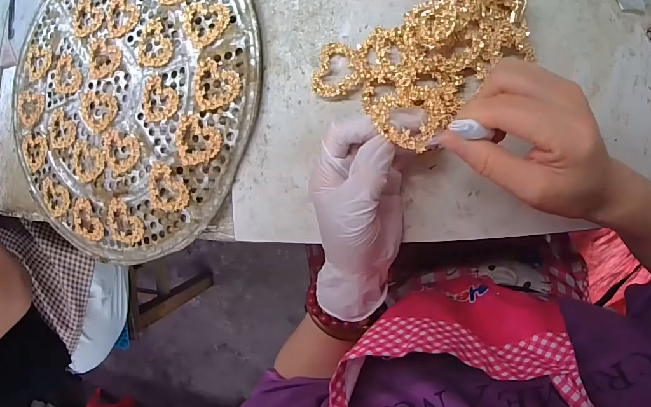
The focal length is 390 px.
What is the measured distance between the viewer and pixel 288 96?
12.96 inches

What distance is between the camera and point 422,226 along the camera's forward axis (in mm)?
323

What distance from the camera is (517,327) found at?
0.833 feet

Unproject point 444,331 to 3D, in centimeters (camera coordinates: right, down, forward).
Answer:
(7.9, 9.1, 25.5)

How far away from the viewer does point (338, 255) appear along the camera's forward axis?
28.2 centimetres

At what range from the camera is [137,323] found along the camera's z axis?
2.557 ft

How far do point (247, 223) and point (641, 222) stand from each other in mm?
321

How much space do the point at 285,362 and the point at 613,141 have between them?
1.311ft

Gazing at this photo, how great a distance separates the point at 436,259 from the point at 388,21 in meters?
0.29

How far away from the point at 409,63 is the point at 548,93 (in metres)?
0.14

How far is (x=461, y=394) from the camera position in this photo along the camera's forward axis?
9.16 inches

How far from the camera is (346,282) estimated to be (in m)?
0.29

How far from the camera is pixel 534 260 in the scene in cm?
41.3

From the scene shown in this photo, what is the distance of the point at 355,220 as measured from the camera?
25.7 cm

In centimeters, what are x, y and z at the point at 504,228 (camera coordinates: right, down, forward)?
(15.1, 2.5, 31.2)

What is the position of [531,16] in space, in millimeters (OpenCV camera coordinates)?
(184, -166, 288)
